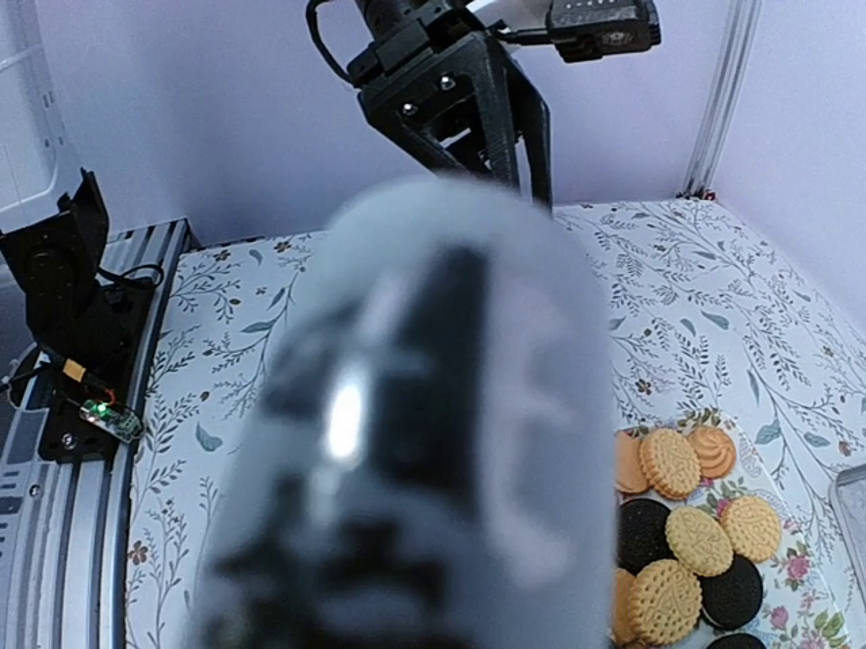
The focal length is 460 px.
<question>Which direction, left or right, would you tug the flowered tray located at (789, 598) to get it farther from the middle of the image?</question>
<answer>right</answer>
<question>To line up the gripper with the brown cookie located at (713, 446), which way, right or left, should the brown cookie be moved in the camera's view?</question>
<answer>left</answer>
<question>From the point of view of a person staring straight into this camera, is the brown cookie toward their left or right?</question>
<answer>left</answer>
